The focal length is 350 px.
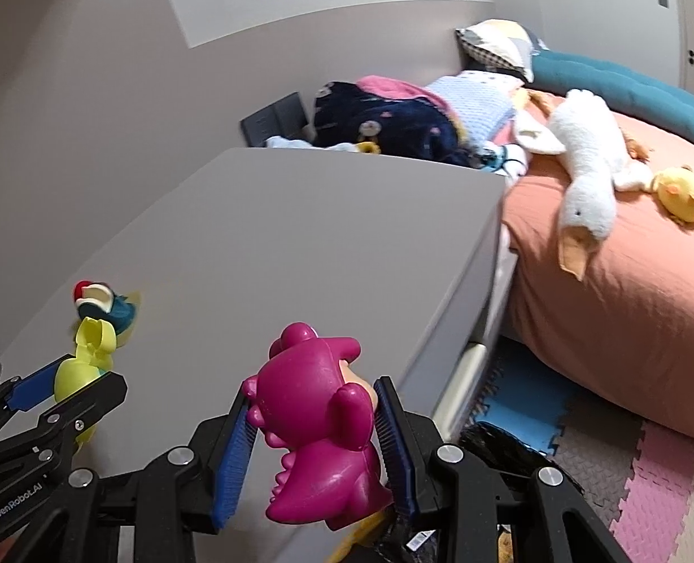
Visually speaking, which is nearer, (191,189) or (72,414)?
(72,414)

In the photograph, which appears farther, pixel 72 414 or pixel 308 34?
pixel 308 34

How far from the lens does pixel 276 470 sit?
0.185 meters

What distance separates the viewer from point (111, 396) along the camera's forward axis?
139 millimetres

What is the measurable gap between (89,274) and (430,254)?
46.2 cm

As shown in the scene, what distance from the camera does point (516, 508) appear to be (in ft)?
0.200

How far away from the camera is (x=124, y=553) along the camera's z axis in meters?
0.140

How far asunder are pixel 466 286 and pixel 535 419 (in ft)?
2.613

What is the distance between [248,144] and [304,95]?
0.672ft

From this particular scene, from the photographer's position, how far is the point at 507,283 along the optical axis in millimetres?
675

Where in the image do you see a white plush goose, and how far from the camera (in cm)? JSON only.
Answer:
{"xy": [586, 172], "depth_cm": 68.4}

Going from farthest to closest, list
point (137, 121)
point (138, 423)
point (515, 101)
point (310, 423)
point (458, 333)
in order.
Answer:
point (515, 101), point (137, 121), point (458, 333), point (138, 423), point (310, 423)

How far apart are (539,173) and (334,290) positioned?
84.9cm

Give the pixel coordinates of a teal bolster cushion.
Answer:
[620,82]

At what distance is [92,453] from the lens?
20.3 cm

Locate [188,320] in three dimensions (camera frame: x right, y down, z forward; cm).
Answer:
(-14.5, 3.5, 29.3)

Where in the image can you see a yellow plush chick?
(682, 194)

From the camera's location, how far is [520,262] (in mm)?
728

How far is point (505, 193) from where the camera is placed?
0.355 metres

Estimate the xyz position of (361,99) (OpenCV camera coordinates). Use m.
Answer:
(0.037, -0.376, 0.644)

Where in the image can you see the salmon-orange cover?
(654,319)
